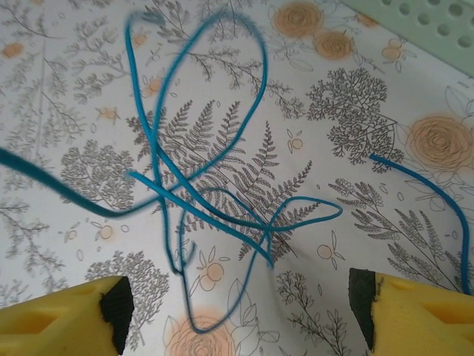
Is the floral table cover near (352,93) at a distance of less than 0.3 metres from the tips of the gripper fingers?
Yes.
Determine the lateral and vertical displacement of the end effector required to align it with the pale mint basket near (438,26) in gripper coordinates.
0.130 metres to the right, 0.082 metres up.
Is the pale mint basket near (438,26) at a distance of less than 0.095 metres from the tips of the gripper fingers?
No.
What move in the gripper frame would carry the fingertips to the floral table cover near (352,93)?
0.082 metres to the right, 0.039 metres up, 0.143 metres forward.
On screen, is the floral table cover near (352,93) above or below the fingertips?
Above.
